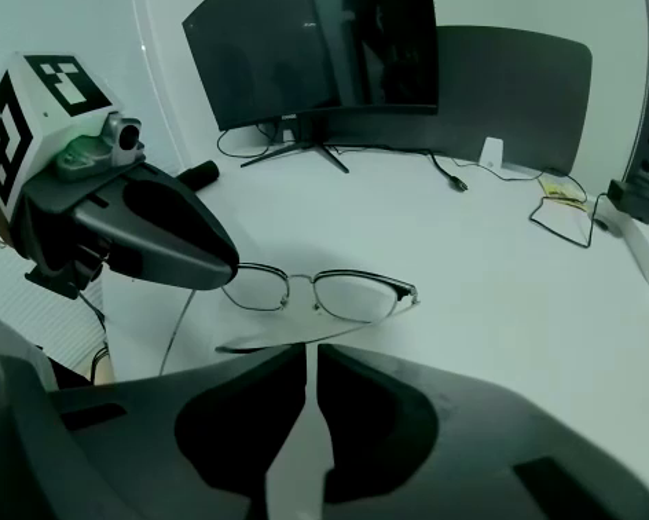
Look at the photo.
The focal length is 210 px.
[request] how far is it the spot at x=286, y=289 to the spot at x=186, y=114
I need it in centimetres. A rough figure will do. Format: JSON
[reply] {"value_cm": 86}
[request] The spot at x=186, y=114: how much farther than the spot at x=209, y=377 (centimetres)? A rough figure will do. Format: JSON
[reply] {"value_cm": 53}
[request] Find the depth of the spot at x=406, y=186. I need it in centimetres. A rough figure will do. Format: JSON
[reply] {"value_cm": 31}
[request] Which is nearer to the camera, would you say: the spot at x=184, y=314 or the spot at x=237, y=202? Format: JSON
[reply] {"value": "spot at x=184, y=314"}
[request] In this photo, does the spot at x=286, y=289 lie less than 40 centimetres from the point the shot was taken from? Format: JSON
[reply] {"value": true}
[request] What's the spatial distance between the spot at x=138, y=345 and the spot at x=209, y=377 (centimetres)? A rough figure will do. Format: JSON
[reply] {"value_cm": 18}
